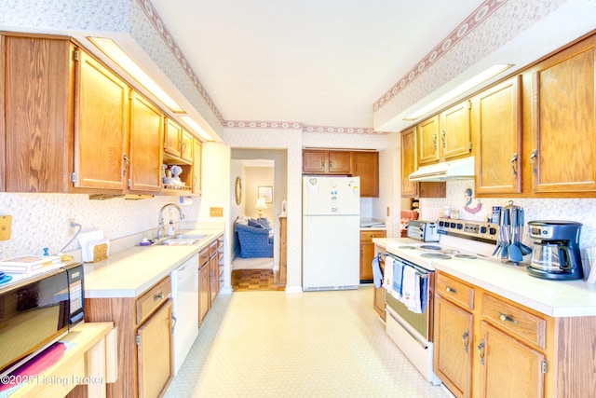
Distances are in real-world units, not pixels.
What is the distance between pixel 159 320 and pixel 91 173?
928mm

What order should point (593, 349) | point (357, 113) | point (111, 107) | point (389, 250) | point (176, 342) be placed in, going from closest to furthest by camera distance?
point (593, 349) → point (111, 107) → point (176, 342) → point (389, 250) → point (357, 113)

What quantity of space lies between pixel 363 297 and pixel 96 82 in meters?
3.39

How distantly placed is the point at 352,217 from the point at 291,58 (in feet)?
7.44

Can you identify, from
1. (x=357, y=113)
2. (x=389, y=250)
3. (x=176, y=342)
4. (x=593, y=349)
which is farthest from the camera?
(x=357, y=113)

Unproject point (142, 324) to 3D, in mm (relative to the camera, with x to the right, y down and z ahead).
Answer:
(-837, 674, 1395)

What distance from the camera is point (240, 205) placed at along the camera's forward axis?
21.8 feet

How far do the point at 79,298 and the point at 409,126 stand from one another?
2.92 metres

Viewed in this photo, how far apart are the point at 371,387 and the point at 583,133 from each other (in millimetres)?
1932

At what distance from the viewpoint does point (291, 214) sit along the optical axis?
360 cm

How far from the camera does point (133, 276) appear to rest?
148 cm

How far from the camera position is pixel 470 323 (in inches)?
59.9

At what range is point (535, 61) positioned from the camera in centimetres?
144

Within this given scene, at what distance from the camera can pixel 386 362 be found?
2.10 m

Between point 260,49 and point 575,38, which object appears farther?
point 260,49

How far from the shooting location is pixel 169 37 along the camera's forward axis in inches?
65.7

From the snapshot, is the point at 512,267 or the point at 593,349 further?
the point at 512,267

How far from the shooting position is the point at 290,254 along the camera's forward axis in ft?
11.9

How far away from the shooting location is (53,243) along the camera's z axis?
1.55 meters

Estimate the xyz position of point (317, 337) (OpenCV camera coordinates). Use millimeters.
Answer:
(181, 1313, 2459)

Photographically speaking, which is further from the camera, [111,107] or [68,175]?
[111,107]

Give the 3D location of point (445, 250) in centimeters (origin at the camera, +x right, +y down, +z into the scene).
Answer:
(128, 44, 225)

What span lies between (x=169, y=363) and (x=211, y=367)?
0.37 m
